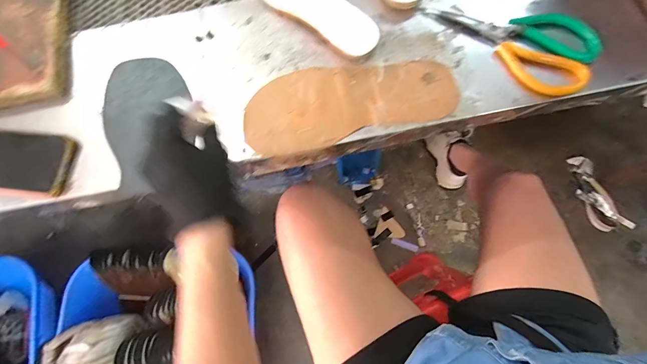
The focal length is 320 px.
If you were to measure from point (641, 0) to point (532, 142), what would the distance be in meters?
0.769

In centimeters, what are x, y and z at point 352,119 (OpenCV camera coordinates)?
(3.4, -7.4, 37.6)

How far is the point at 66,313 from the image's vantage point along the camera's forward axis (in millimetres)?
859

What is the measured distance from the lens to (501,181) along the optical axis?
63.7cm

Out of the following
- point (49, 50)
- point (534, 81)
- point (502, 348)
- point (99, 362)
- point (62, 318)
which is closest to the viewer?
point (502, 348)

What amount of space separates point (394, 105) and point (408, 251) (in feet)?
2.392

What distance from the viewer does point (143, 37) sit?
43.7cm

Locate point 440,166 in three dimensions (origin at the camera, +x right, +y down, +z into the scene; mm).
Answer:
(387, -51, 1058)

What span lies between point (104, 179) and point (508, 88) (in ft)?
1.596

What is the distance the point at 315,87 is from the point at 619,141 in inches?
48.00

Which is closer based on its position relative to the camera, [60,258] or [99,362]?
[99,362]

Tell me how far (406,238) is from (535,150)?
54.1 centimetres

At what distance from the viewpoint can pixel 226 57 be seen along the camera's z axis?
41.3 centimetres

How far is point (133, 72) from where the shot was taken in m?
0.402

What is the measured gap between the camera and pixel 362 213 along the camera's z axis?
106.1 centimetres

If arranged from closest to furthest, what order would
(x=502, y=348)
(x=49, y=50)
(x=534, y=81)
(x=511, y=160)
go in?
(x=502, y=348)
(x=534, y=81)
(x=49, y=50)
(x=511, y=160)

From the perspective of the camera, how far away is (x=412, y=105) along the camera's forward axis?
373mm

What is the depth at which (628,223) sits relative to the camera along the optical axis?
1000 millimetres

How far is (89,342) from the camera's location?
0.745 meters

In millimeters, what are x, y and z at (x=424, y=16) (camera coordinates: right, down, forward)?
(130, -211, 409)

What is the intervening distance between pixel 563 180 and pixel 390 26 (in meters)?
0.985

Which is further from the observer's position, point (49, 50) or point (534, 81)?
point (49, 50)

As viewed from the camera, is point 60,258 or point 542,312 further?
point 60,258
